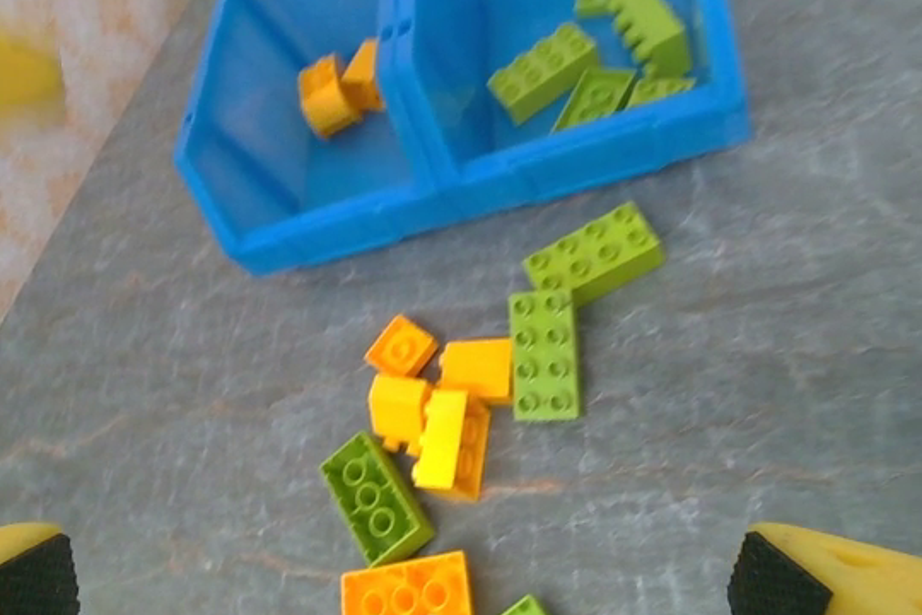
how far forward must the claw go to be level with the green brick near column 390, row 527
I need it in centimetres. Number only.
17.4
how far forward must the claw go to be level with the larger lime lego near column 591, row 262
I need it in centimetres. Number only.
24.6
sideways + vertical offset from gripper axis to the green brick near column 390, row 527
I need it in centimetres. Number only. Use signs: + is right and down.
(-0.5, 16.5)
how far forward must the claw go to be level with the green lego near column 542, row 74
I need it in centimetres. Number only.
36.3
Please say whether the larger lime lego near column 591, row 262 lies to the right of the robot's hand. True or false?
true
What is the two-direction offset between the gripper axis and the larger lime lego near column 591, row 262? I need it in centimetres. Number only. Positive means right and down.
(9.7, 5.7)
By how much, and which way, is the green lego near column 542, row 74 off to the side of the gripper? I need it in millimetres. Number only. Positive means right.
88
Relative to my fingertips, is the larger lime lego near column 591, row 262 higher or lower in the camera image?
higher
